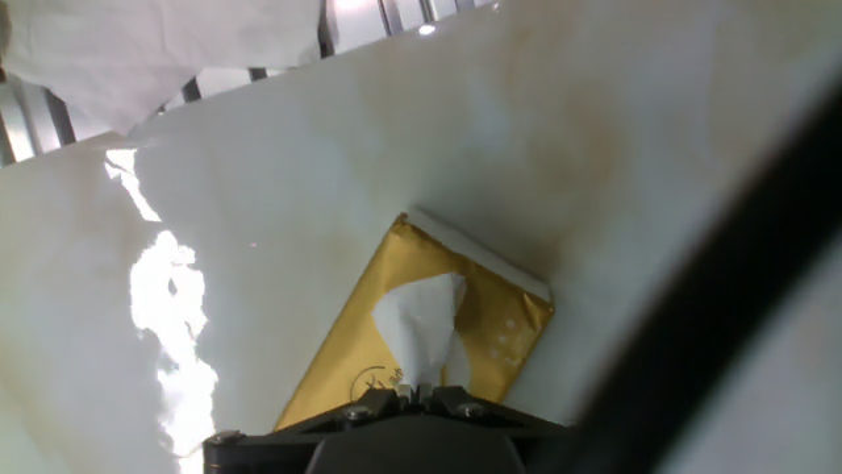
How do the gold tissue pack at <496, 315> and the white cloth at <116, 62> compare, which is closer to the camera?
The gold tissue pack.
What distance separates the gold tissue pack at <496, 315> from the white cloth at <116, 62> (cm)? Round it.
25cm.
